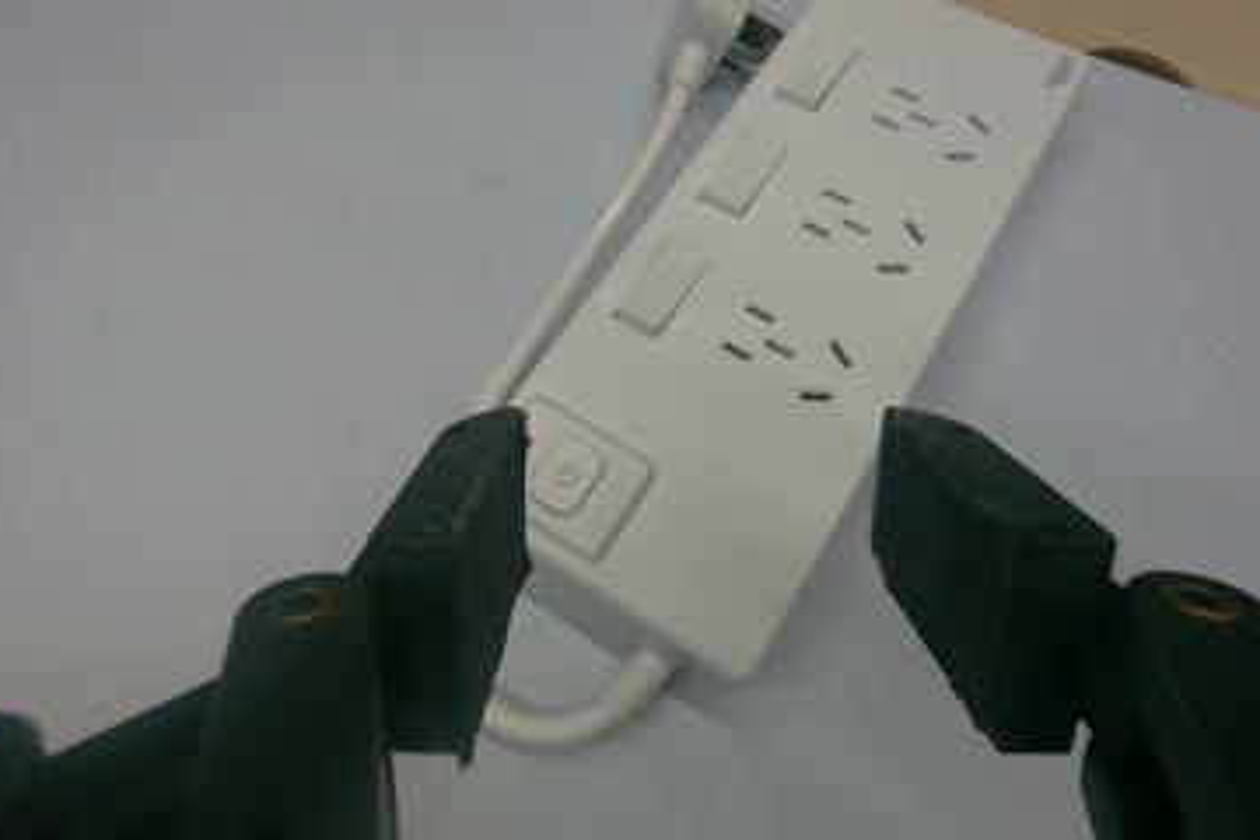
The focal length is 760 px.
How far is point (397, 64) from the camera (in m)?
0.271
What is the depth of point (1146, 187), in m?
0.236
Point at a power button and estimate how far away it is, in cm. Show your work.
Pixel: (568, 474)
Edges: (547, 504), (586, 446)
Span in pixels = sqrt((586 - 547)^2 + (504 - 446)^2) = 70 px
Physical span ≈ 1.7 cm
Depth = focal length * physical span / span in pixels = 760 * 1.7 / 70 = 18.5 cm
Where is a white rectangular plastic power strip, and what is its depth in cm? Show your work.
Pixel: (712, 383)
Edges: (648, 222), (915, 374)
Span in pixels = sqrt((915 - 648)^2 + (374 - 222)^2) = 307 px
Physical span ≈ 8.2 cm
Depth = focal length * physical span / span in pixels = 760 * 8.2 / 307 = 20.3 cm
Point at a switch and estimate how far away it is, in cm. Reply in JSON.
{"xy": [673, 271], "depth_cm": 20.3}
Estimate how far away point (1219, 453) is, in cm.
20.5
